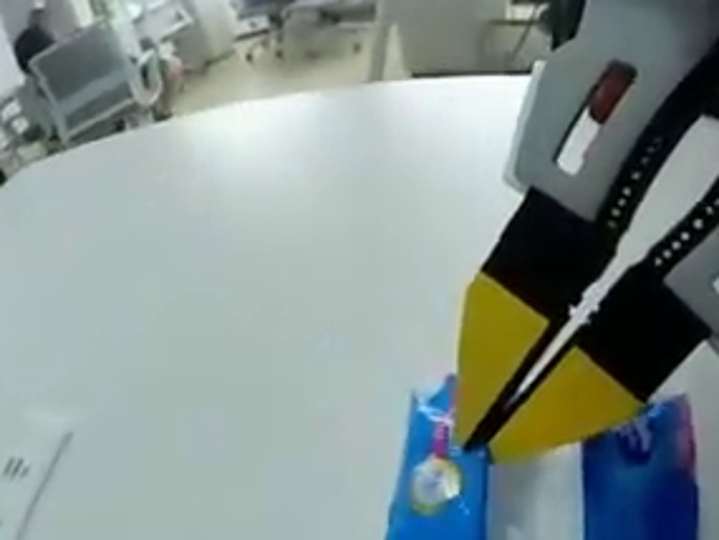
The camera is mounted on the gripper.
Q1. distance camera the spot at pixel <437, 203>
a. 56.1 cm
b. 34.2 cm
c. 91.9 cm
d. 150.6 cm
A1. b. 34.2 cm

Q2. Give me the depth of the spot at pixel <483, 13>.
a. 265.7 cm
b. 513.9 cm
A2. a. 265.7 cm

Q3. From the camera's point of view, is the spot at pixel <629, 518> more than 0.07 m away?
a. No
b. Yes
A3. b. Yes

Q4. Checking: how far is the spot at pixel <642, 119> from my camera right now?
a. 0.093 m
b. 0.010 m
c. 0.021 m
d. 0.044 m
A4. a. 0.093 m

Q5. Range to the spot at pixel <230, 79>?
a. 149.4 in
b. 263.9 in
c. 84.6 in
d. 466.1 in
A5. a. 149.4 in

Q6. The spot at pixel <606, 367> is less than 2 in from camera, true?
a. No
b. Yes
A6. a. No

